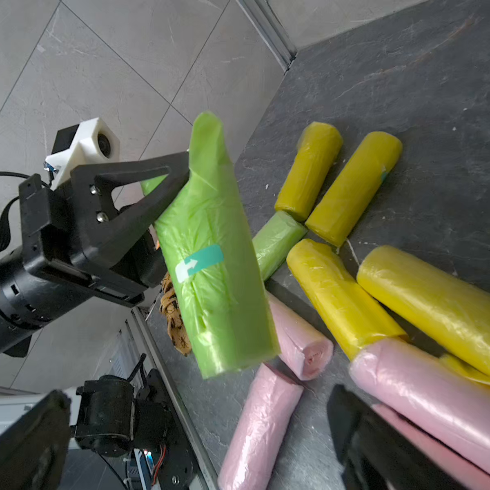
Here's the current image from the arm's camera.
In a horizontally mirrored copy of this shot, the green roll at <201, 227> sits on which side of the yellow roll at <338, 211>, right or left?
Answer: right
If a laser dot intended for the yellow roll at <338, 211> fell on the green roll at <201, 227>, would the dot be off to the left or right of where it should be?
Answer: left
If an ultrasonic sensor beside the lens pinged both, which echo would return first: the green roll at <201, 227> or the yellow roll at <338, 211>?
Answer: the green roll
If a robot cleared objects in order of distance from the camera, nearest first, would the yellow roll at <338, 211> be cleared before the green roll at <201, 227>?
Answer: no
